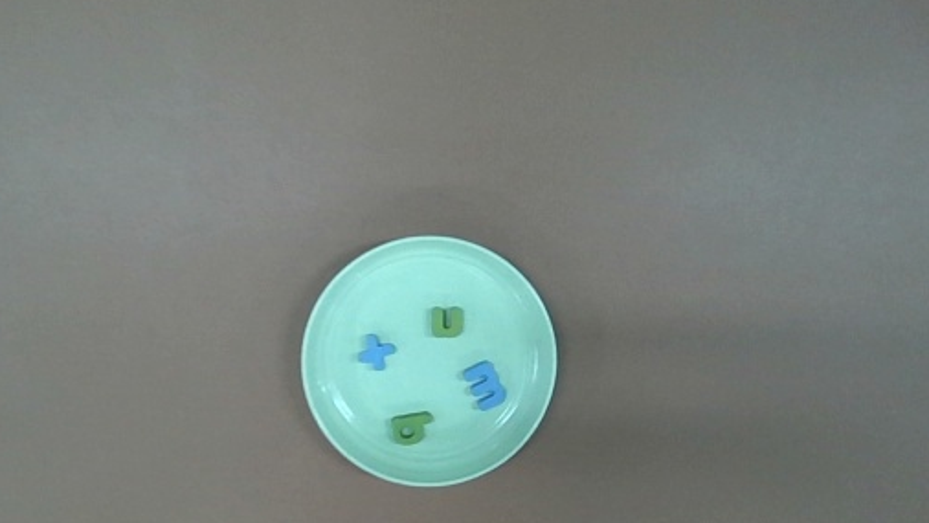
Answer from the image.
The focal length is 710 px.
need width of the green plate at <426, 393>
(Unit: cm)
20.0 cm
